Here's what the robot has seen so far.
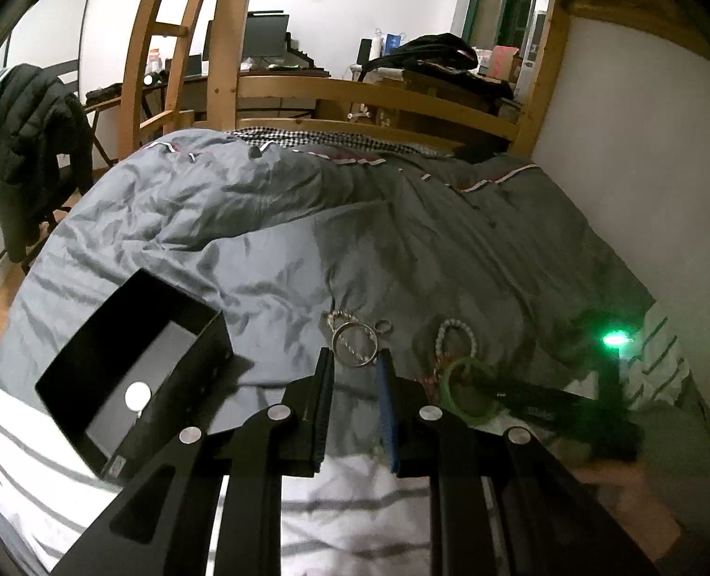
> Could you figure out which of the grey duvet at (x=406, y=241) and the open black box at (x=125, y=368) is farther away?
The grey duvet.
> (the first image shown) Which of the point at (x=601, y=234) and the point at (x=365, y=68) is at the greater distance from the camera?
The point at (x=365, y=68).
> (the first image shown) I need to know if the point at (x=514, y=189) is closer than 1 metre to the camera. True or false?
True.
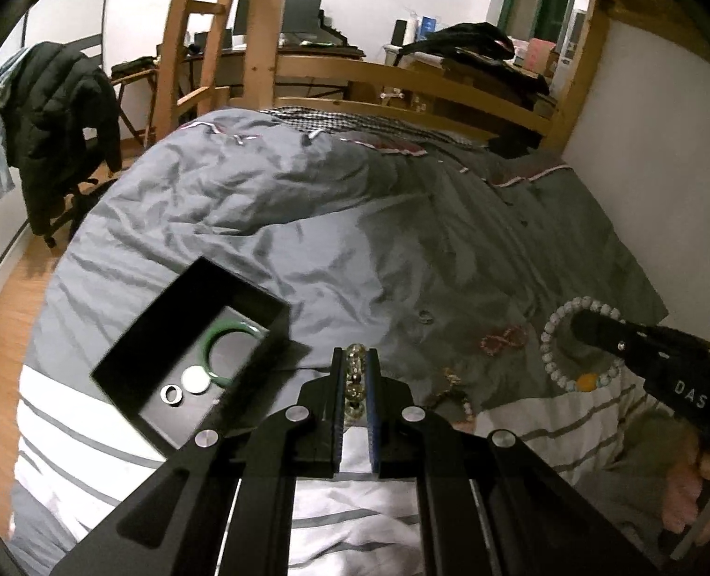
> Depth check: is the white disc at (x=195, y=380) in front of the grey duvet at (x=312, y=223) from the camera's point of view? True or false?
True.
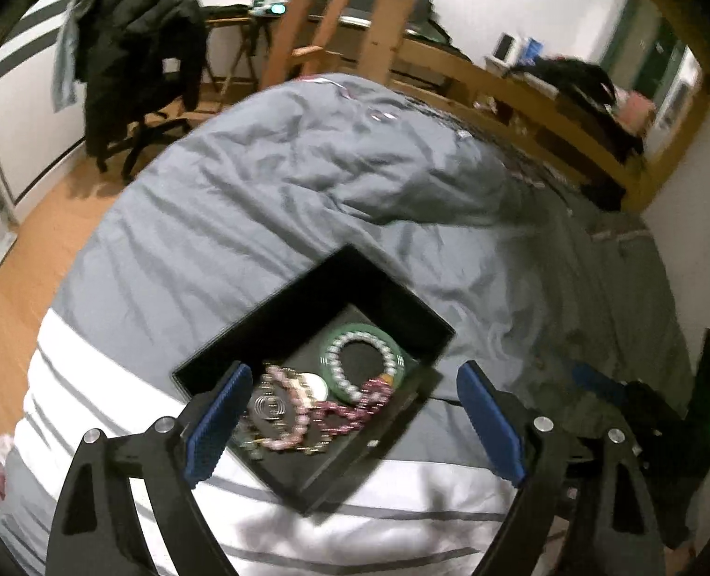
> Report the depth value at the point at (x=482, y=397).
0.090 metres.
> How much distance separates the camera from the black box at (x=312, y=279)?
0.223 metres.
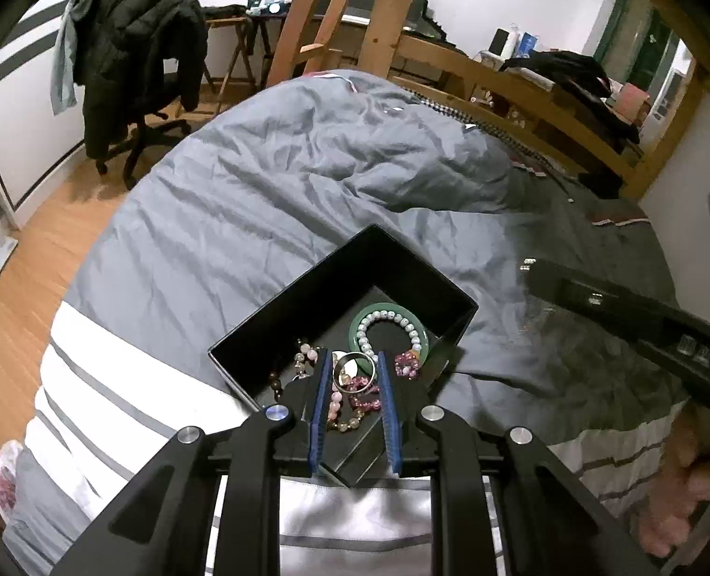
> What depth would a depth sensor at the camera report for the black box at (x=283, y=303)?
0.196 metres.
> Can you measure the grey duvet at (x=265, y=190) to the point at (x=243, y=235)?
0.060 metres.
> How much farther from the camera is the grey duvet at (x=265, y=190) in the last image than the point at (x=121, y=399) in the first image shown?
0.098 metres.
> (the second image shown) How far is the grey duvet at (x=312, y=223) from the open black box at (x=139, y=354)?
0.274 metres.
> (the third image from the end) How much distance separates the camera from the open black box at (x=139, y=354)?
0.220 metres.
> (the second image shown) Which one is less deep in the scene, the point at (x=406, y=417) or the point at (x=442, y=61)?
The point at (x=406, y=417).
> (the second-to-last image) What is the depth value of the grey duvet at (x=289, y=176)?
0.321 metres.
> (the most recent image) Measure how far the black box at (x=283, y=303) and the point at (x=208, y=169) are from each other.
0.221 metres.
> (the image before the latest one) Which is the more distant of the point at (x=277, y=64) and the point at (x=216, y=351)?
The point at (x=277, y=64).
